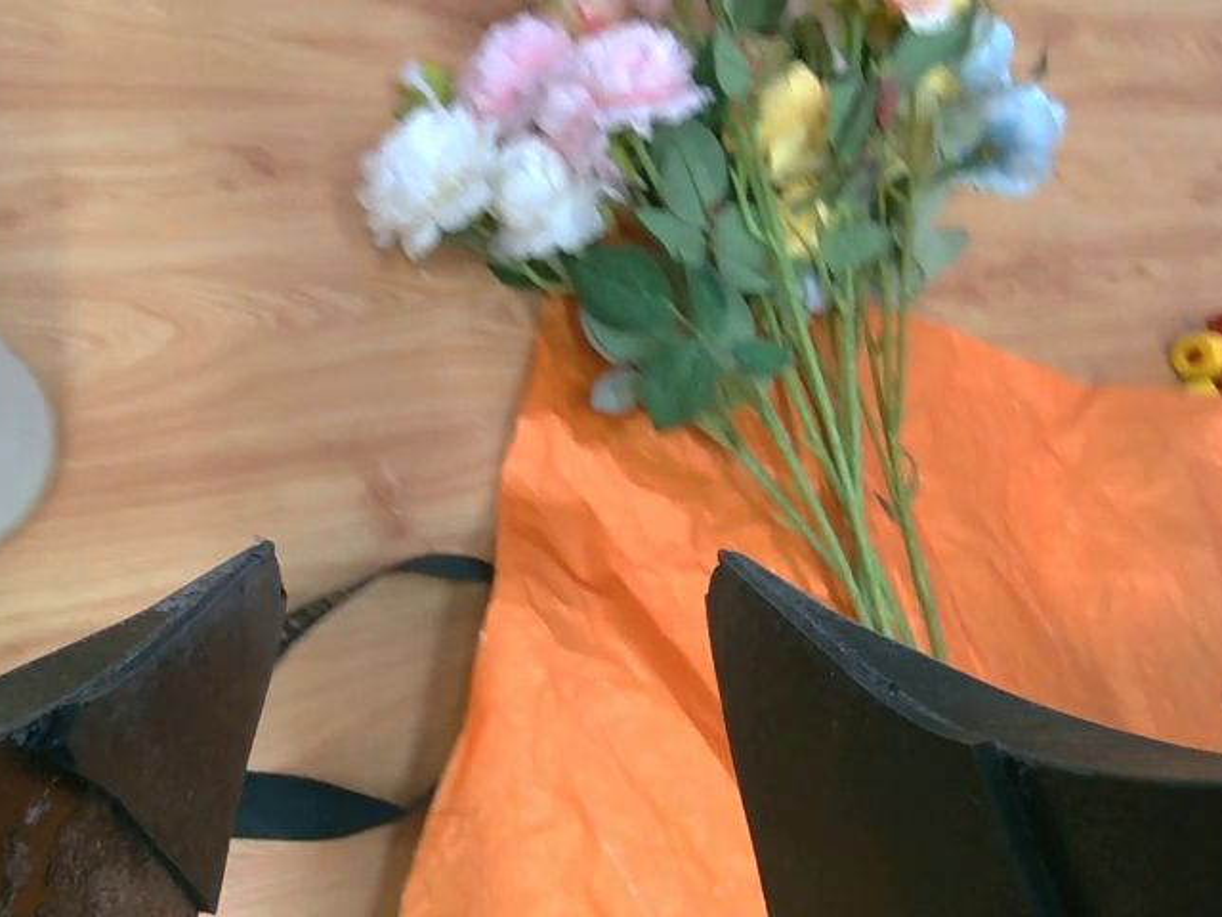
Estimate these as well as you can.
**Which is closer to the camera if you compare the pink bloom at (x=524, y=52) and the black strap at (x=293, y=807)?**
black strap

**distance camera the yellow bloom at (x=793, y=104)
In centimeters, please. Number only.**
38.4

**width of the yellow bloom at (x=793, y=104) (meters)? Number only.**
0.031

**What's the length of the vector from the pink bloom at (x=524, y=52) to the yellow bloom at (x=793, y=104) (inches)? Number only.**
5.0

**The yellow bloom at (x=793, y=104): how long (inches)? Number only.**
2.1

